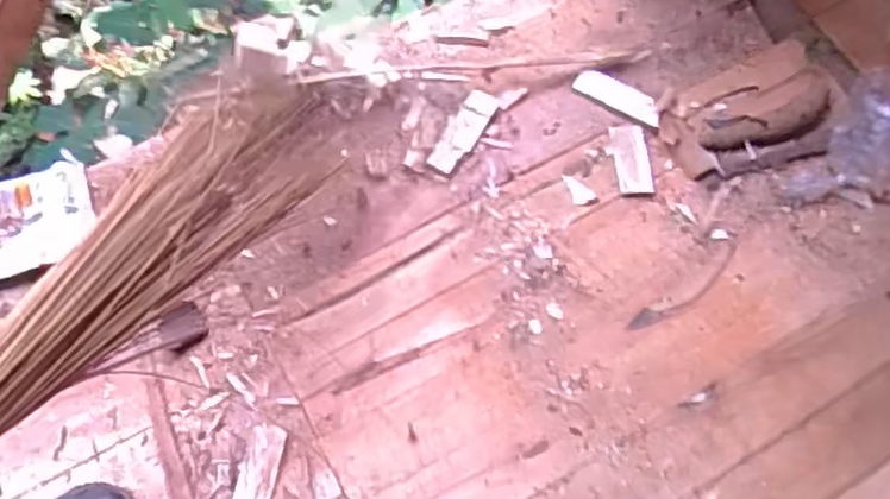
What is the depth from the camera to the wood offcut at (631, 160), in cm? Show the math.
Opposite edges: (623, 125), (637, 195)
True size across the view ≈ 9.7 cm
Apparent size = √((637 − 623)² + (195 − 125)²) = 71 px
Focal length ≈ 800 px
Depth = focal length × true size / apparent size = 800 × 9.7 / 71 = 109.3 cm
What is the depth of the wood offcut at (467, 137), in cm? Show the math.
Opposite edges: (487, 93), (437, 172)
True size across the view ≈ 12.8 cm
Apparent size = √((487 − 437)² + (172 − 93)²) = 93 px
Depth = focal length × true size / apparent size = 800 × 12.8 / 93 = 110.1 cm
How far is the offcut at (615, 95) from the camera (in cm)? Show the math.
Opposite edges: (576, 77), (658, 116)
True size across the view ≈ 13.1 cm
Apparent size = √((658 − 576)² + (116 − 77)²) = 91 px
Depth = focal length × true size / apparent size = 800 × 13.1 / 91 = 115.2 cm
